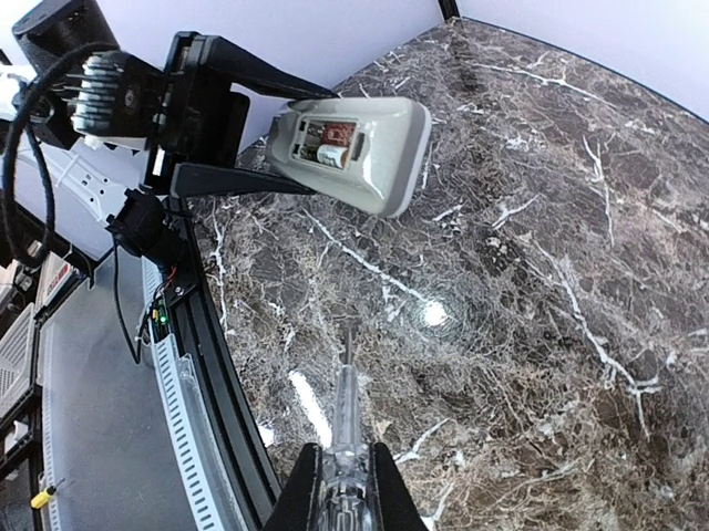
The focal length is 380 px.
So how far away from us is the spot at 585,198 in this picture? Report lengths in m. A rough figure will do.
0.37 meters
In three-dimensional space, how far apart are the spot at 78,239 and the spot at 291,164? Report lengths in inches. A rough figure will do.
29 inches
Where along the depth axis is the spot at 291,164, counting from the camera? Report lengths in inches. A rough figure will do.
8 inches
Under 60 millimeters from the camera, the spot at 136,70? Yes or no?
no
